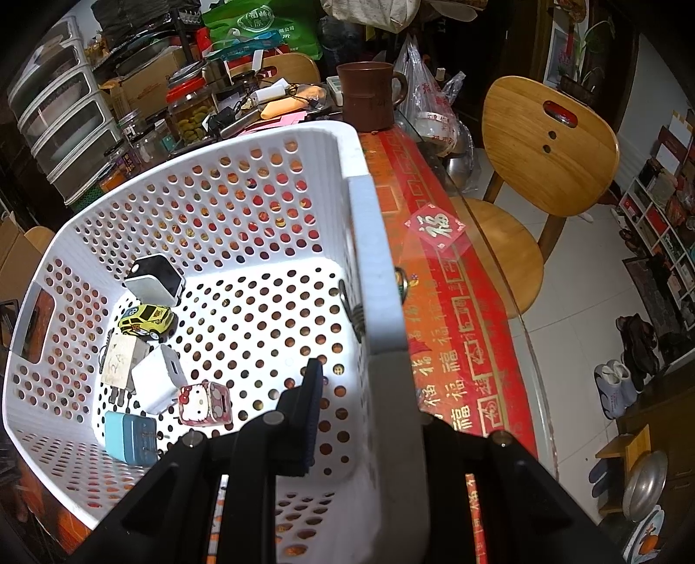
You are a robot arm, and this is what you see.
1. From the camera's point of view, is the wooden chair seen at (543,152) or the black-and-white charger seen at (154,282) farther away?
The wooden chair.
2. Depth reading at the white perforated basket seen at (217,208)?
Approximately 7.1 inches.
3. Tell me if pixel (252,153) is farther away than the yellow toy car seen at (146,321). Yes or no?
No.
4. Now find how far the black-and-white charger seen at (154,282) is from the brown mug seen at (369,102).
Approximately 14.9 inches.
